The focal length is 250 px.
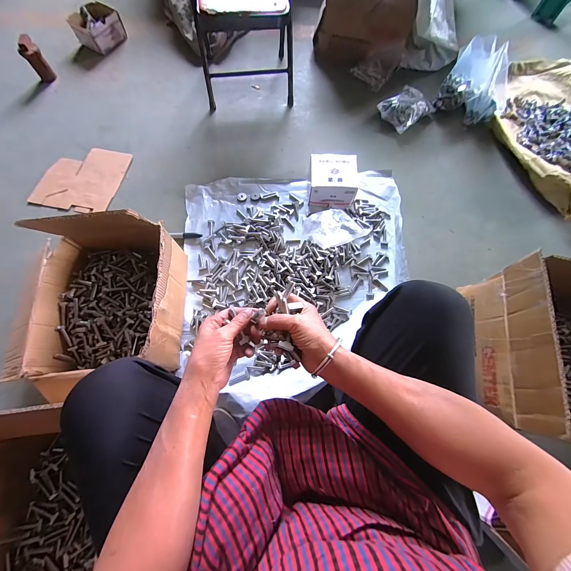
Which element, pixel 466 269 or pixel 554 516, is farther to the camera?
pixel 466 269

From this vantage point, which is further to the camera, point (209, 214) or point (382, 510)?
point (209, 214)

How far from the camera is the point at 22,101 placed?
101.8cm

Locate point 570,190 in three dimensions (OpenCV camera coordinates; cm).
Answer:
(86.8, -29.1, 77.3)

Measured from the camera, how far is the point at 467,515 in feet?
0.970

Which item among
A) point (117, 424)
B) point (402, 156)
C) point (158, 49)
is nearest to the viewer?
point (117, 424)

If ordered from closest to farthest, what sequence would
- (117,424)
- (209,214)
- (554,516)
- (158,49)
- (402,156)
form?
(554,516) → (117,424) → (209,214) → (402,156) → (158,49)

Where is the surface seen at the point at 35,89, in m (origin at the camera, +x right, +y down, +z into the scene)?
(-1.029, -0.807, 1.041)

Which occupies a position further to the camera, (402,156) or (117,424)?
(402,156)

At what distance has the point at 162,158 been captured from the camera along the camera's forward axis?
2.954 feet

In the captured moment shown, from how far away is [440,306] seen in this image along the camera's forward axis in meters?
0.334

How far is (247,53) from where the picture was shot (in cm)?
111.6

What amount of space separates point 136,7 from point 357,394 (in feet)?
6.207

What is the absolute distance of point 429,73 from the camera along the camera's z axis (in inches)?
42.20

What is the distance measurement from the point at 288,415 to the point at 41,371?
546 mm

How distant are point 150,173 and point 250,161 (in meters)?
0.348

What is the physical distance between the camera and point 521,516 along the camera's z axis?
0.726 ft

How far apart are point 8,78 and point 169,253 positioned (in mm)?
1217

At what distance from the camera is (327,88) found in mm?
1054

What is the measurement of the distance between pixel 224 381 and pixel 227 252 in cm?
51.4

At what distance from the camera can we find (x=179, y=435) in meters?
0.269

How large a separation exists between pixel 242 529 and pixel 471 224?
0.984 metres

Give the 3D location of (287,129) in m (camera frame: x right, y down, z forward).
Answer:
(0.008, -0.595, 0.965)
